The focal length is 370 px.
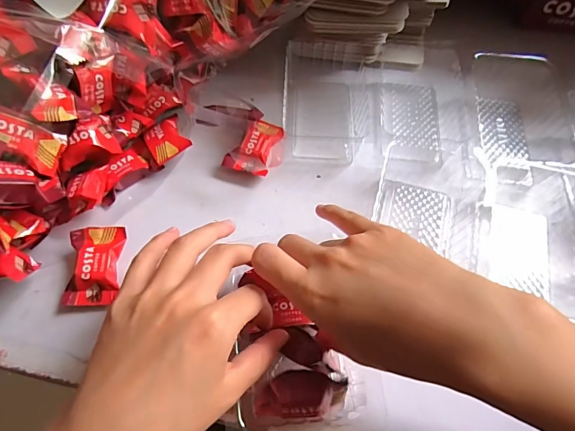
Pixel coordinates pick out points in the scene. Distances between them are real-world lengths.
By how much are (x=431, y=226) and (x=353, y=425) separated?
0.512 feet

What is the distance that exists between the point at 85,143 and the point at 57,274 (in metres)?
0.101

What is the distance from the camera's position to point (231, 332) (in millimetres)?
189

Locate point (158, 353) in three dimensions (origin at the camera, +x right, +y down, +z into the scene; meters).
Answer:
(-0.060, 0.065, 0.175)

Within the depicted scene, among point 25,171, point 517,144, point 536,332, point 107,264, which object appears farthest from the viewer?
point 517,144

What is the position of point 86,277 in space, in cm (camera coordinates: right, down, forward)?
(-14.4, 4.5, 26.8)

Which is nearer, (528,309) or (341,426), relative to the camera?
(528,309)

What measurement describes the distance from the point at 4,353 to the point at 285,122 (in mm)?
281

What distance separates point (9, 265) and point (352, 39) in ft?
1.066

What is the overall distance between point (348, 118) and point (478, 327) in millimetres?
243

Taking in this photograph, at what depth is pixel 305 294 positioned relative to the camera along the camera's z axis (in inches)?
7.74

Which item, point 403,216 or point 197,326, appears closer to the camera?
point 197,326

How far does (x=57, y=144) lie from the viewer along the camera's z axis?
0.823 feet

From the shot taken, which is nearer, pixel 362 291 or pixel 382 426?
pixel 362 291

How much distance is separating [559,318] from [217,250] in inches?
6.65

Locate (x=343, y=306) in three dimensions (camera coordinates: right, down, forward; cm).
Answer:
(2.8, 4.5, 18.6)

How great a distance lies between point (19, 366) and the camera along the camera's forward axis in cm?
25.5

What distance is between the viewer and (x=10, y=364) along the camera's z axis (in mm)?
257

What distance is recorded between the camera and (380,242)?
201mm

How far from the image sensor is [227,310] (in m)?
0.190

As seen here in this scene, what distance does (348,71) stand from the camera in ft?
1.212

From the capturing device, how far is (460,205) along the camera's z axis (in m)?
0.319

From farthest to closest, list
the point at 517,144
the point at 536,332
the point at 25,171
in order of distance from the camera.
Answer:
the point at 517,144
the point at 25,171
the point at 536,332
